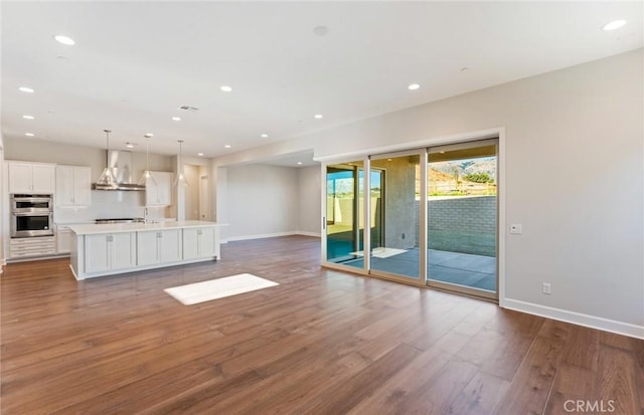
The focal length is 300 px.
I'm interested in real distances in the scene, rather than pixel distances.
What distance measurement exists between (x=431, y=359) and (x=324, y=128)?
479cm

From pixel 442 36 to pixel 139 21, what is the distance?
8.90 ft

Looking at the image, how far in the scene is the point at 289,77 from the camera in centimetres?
378

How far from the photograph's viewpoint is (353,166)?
611cm

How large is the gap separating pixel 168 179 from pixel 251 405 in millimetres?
9018

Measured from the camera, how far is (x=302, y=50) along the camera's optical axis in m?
3.08

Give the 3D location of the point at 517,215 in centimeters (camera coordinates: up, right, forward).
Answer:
(-10, 254, 390)

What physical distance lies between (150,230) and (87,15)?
443cm

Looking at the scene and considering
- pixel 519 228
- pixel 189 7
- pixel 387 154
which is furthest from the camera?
pixel 387 154

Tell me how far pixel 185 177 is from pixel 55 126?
4.76 metres

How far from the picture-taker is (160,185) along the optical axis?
9391 millimetres

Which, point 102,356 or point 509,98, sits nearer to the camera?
point 102,356

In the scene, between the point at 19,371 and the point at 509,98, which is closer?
the point at 19,371

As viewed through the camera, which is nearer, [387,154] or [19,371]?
[19,371]

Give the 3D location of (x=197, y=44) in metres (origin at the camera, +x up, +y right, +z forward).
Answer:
(1.61, -1.23, 2.96)

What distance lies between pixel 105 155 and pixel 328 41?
8462 millimetres

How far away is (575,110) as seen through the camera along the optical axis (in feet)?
11.3

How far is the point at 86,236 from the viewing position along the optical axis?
5.37 metres

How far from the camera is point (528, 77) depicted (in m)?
3.74

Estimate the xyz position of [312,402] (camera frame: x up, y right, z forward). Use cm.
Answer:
(-138, -7, 212)

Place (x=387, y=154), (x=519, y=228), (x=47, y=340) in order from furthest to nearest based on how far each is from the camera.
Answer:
1. (x=387, y=154)
2. (x=519, y=228)
3. (x=47, y=340)

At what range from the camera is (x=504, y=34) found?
281 cm

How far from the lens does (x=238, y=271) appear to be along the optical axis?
6074mm
